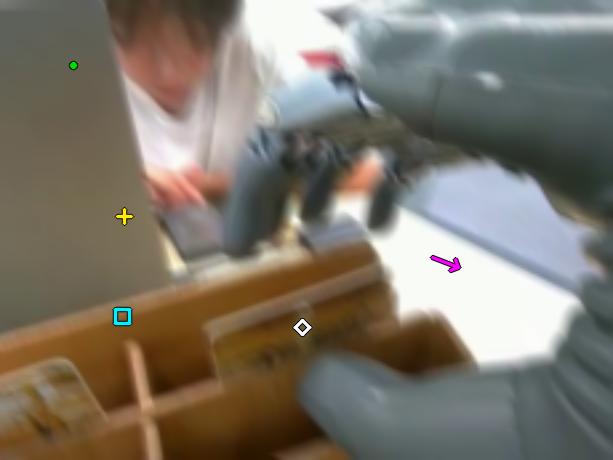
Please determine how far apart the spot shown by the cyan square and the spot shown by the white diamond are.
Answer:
The spot shown by the cyan square and the spot shown by the white diamond sit about 5.7 centimetres from each other.
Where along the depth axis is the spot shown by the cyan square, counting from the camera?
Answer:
Seen from the camera, the spot shown by the cyan square lies at a depth of 12.9 centimetres.
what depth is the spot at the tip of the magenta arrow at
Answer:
The spot at the tip of the magenta arrow lies at roughly 39.5 centimetres from the camera.
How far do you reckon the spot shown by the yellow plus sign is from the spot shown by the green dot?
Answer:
The 3D distance between the spot shown by the yellow plus sign and the spot shown by the green dot comes to 10.0 centimetres.
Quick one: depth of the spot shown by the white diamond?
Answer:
The estimated depth of the spot shown by the white diamond from the camera is 12.0 centimetres.
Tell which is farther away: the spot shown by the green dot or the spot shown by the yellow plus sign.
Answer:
Looking at the spot shown by the green dot and the spot shown by the yellow plus sign, the one further back is the spot shown by the yellow plus sign.
